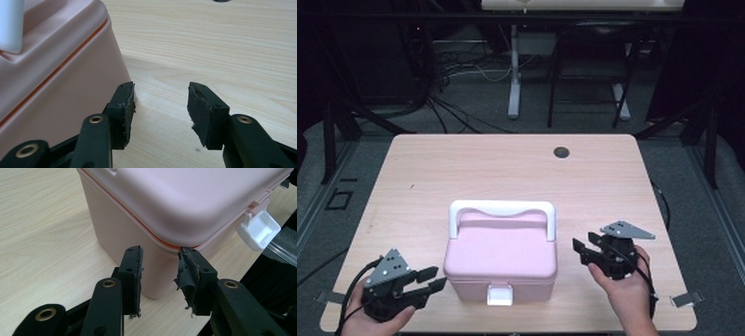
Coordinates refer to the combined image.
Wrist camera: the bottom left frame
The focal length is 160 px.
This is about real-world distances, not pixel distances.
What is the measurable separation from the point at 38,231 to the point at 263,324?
30.3 centimetres

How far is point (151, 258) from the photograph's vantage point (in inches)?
5.09

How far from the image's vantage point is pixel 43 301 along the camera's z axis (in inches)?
7.78

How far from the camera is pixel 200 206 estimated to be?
0.10 m

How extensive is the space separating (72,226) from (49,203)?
7.7cm

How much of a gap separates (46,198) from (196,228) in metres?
0.32

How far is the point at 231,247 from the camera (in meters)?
0.28

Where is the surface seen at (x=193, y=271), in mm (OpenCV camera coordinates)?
(23, 10, 82)

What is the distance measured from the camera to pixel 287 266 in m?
0.35

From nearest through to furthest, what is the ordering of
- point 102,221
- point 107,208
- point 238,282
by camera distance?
point 238,282
point 107,208
point 102,221

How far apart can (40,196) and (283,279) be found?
517mm

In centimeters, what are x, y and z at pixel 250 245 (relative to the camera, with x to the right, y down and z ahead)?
(9.8, -0.6, 15.2)

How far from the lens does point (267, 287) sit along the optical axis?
0.32 m

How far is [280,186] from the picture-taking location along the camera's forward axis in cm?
42.1

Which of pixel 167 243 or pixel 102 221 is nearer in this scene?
pixel 167 243

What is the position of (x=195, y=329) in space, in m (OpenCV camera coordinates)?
(0.061, 0.099, 0.200)

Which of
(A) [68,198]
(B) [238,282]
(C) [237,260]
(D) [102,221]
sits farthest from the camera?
(A) [68,198]

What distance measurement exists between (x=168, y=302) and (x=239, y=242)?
7.10 inches

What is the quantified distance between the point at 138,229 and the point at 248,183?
0.304 feet

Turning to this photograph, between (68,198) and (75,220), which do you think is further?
(68,198)

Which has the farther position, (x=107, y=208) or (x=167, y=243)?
(x=107, y=208)

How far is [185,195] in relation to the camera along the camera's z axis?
91 mm

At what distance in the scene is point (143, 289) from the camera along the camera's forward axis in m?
0.20
